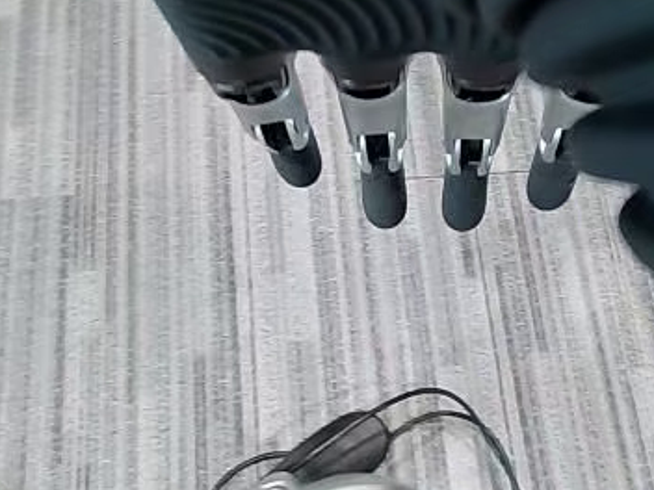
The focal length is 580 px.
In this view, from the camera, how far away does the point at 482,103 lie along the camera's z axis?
0.13 meters

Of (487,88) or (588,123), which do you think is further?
(487,88)

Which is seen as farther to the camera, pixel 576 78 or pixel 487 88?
pixel 487 88

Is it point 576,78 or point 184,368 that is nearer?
point 576,78

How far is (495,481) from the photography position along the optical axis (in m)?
0.52

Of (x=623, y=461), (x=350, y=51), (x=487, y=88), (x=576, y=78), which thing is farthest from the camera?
(x=623, y=461)

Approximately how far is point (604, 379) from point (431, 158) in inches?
11.67

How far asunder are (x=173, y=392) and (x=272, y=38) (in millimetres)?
531

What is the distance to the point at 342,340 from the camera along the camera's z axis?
578mm

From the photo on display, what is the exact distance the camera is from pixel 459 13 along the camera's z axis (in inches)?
2.95

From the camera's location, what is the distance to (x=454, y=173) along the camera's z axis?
0.18 meters

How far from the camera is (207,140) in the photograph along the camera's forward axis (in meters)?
0.65

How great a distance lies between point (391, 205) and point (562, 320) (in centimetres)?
44.3

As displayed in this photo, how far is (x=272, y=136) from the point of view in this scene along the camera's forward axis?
0.521ft

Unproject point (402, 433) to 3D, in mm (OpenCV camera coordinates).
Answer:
(72, 183, 545)

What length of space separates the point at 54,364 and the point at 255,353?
0.18 m

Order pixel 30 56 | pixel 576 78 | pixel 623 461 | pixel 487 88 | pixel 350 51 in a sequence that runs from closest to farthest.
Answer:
1. pixel 576 78
2. pixel 350 51
3. pixel 487 88
4. pixel 623 461
5. pixel 30 56

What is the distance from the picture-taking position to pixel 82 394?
23.01 inches

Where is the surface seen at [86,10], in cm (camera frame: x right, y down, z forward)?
(-24.8, -24.7, 70.3)

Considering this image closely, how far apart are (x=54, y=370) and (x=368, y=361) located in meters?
0.29

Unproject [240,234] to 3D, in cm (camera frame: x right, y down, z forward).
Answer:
(-8.4, -0.9, 61.9)

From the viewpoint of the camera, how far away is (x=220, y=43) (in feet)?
0.32

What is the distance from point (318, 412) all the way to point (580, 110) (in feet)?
1.60
